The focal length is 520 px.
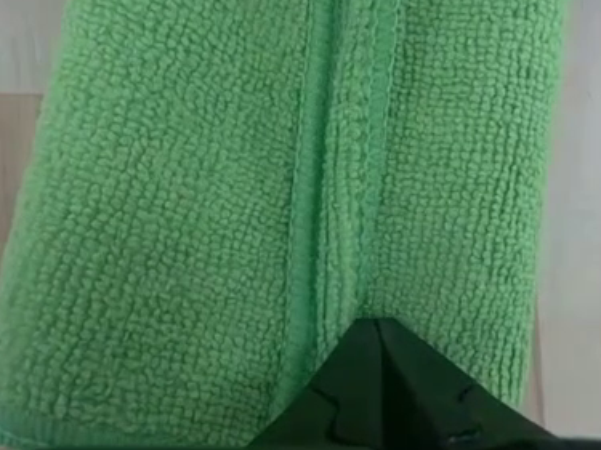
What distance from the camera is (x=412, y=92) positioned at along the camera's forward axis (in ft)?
0.367

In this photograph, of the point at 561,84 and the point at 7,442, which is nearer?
the point at 7,442

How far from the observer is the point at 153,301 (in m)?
0.102

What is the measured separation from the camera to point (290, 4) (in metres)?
0.112

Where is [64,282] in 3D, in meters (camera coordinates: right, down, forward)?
(-0.044, 0.011, 0.098)

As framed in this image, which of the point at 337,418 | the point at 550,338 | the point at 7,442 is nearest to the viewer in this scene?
the point at 337,418

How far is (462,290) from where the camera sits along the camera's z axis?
0.106 metres

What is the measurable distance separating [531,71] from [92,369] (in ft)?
0.355

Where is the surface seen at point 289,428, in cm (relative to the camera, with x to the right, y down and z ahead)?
(-0.1, 2.4, 6.2)

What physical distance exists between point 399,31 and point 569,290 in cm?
7.3

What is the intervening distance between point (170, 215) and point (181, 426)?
1.62 inches

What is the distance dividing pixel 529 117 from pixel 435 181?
0.083 feet

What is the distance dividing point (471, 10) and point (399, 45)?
1.8 cm

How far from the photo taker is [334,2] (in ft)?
0.369

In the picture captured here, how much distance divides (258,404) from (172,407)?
17 mm

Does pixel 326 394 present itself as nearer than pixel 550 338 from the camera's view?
Yes

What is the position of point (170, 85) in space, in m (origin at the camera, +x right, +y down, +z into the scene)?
(-0.026, -0.028, 0.106)

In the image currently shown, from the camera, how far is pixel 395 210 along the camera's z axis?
10.9cm

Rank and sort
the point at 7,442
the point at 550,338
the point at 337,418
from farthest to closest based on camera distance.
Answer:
the point at 550,338, the point at 7,442, the point at 337,418

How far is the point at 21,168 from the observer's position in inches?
4.22

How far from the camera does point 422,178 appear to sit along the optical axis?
10.9 centimetres

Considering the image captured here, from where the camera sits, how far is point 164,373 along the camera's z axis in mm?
100

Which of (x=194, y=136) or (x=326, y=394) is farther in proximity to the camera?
(x=194, y=136)
